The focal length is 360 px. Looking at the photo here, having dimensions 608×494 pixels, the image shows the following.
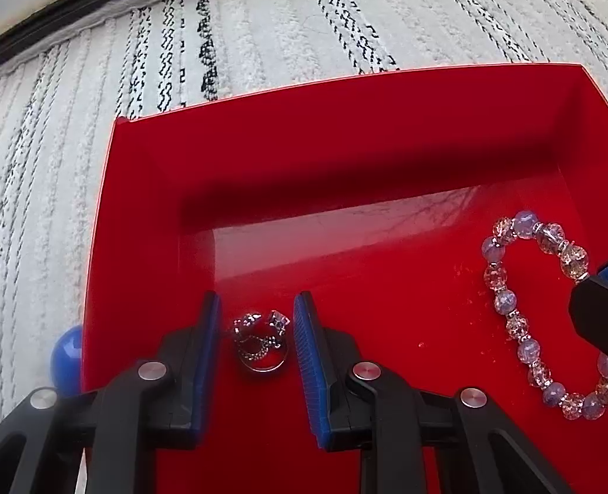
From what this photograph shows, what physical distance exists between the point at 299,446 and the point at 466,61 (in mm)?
221

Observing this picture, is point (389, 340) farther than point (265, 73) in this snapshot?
No

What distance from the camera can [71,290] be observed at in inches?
6.04

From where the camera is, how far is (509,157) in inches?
6.12

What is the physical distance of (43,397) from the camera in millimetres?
60

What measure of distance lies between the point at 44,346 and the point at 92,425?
117 mm

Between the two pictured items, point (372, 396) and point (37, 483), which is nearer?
point (37, 483)

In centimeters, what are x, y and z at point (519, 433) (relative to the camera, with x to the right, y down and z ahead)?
(4.9, 4.2, 6.2)

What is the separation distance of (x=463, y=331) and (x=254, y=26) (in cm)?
22.1

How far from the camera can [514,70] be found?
11.5cm

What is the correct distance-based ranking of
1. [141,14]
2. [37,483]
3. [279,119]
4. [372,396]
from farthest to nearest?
[141,14] > [279,119] > [372,396] > [37,483]

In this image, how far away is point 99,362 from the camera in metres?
0.085

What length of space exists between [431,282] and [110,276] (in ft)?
0.390

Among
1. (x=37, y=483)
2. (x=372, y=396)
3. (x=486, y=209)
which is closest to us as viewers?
(x=37, y=483)

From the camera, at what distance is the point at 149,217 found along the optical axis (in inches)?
5.06

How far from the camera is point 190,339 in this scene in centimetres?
9.4

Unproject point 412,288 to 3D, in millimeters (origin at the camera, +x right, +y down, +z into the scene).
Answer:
(44, 17, 142)

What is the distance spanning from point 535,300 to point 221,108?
0.494 ft

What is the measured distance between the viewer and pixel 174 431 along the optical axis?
6.6cm

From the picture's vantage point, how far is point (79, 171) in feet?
0.589

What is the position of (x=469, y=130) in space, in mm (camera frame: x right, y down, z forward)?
(75, -49, 142)
